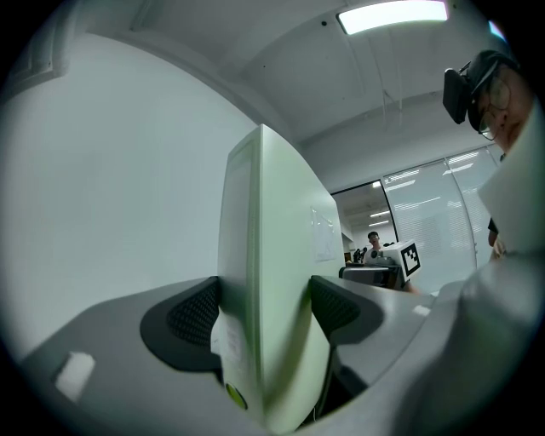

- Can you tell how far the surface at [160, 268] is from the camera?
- 32.6cm
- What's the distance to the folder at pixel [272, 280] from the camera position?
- 6.8cm
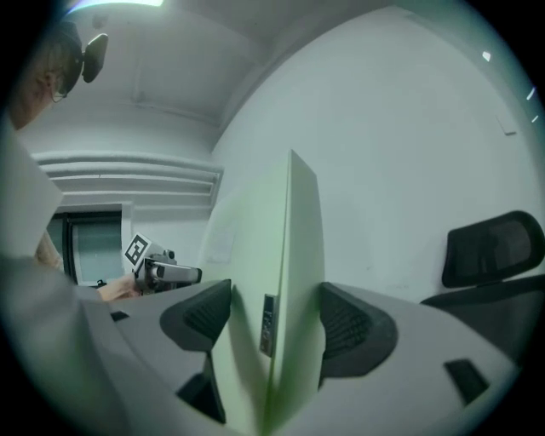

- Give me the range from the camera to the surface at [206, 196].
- 159.7cm
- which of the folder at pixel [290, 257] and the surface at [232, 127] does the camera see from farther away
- The surface at [232, 127]
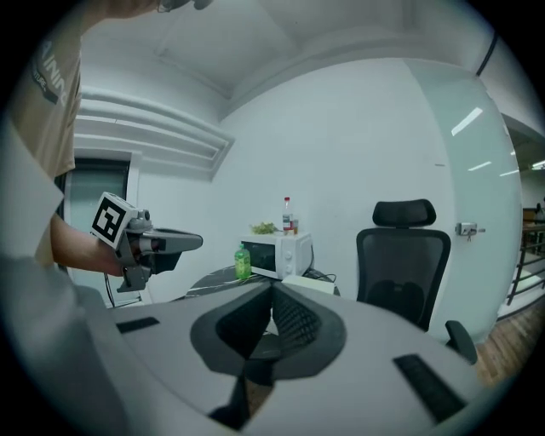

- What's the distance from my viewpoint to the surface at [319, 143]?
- 88.3cm
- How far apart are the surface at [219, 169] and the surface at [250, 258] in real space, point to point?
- 131.0cm
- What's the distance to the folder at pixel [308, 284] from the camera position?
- 55.8cm
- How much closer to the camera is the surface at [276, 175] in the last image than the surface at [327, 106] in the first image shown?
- 48.4cm
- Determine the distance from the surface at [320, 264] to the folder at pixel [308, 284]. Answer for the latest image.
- 40.2cm
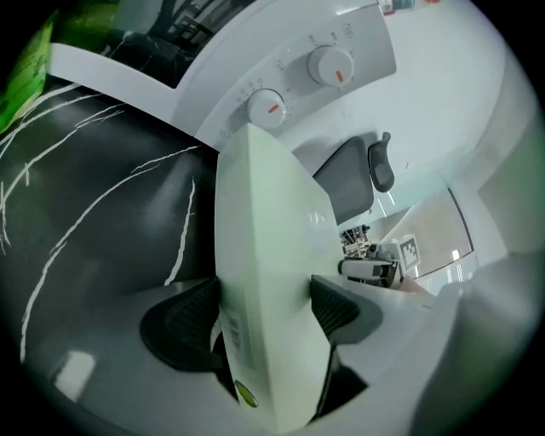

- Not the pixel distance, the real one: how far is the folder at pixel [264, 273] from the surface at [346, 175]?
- 61.4cm
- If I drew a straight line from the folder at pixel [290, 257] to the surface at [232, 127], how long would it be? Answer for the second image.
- 154.0cm
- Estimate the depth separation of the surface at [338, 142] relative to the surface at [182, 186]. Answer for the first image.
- 156.6cm
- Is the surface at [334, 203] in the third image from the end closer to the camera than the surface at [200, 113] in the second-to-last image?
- Yes
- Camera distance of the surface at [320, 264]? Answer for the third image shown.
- 91.2cm
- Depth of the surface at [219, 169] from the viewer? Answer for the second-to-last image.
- 156.3cm
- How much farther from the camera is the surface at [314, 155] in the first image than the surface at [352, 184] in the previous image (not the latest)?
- 145.6cm
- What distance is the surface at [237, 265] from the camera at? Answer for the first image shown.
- 7.4cm
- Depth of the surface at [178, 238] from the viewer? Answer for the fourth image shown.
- 10.3cm
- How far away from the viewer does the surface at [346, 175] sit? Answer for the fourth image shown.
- 52.0cm
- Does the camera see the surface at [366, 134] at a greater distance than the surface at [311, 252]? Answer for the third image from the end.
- Yes
